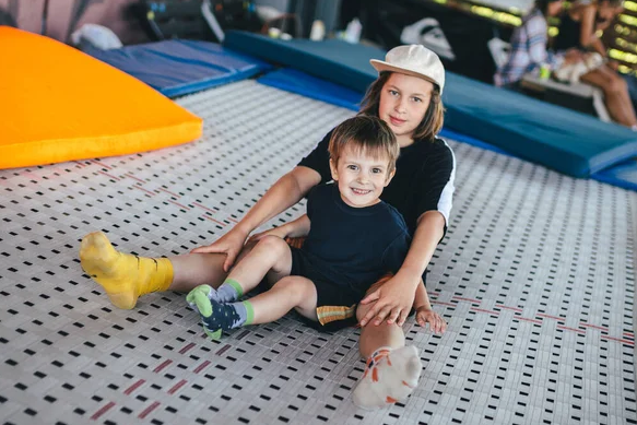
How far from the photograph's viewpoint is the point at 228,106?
3720mm

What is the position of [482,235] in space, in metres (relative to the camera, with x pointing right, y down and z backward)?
(0.64, 0.09, -2.79)

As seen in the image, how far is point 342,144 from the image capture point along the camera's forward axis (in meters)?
1.84

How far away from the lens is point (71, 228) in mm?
2131

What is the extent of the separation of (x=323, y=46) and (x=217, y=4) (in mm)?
1213

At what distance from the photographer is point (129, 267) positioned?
166 cm

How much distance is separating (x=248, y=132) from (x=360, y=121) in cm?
159

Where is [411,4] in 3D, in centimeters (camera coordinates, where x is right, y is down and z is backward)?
(94, -211, -722)

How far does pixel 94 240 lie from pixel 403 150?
103 cm

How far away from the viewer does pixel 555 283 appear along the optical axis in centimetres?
246

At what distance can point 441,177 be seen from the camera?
2.12m

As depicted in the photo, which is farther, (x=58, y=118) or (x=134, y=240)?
(x=58, y=118)

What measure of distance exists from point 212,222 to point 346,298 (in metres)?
0.74

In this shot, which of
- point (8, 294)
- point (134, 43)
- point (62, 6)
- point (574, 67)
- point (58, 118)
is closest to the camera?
point (8, 294)

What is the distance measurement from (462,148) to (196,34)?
2.46 metres

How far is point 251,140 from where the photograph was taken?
3310mm

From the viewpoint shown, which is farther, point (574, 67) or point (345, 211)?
point (574, 67)

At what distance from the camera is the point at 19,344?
5.10 feet

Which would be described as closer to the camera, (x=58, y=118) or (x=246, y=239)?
(x=246, y=239)

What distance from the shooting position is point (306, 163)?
2236 mm

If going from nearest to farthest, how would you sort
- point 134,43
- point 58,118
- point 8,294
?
1. point 8,294
2. point 58,118
3. point 134,43

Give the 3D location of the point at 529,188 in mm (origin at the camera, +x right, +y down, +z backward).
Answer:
(1023, -117, -3456)

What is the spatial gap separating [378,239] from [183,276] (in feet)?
1.70
